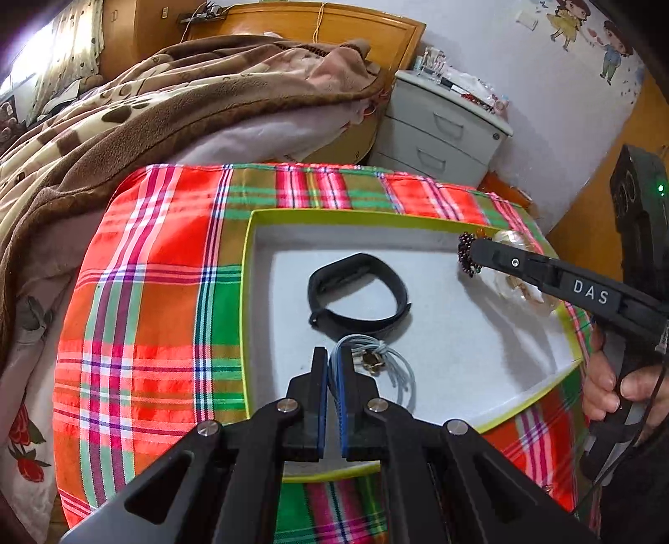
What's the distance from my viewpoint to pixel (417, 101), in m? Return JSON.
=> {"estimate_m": 0.600}
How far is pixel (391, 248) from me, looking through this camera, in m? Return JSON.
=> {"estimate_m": 0.199}
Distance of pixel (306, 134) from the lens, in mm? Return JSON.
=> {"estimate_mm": 434}
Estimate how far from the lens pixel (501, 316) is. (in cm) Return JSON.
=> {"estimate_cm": 18.9}
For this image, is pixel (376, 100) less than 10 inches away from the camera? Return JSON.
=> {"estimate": false}
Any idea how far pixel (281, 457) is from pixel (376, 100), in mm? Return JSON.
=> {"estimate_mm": 929}
